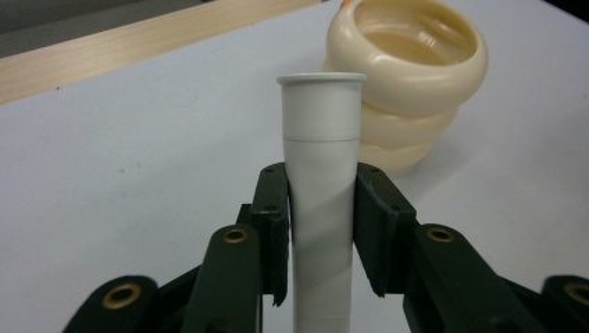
- Estimate how far from the lens the point at [100, 236] is. In m, please. A rough figure will do. Format: JSON
- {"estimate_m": 0.20}
- which one is more distant the point at [370, 54] or the point at [232, 188]
Format: JSON
- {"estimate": "point at [232, 188]"}
- Depth reading at the point at [63, 264]? In m, please. A rough figure will do. Format: JSON
- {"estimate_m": 0.19}
- Estimate how far from the lens the point at [13, 236] is. In m, please. A rough figure will do. Format: JSON
- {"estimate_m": 0.19}
- Can you tell if the point at [567, 138] is more than 0.2 m away from the camera? Format: JSON
- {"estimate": true}
- How far does the point at [336, 32] lie from the point of view of this shot? In m, please. A rough figure will do. Format: JSON
- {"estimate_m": 0.18}
- Can you measure the point at [567, 138] to the point at [370, 54]? In m, please. A rough figure will do. Format: JSON
- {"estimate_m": 0.26}
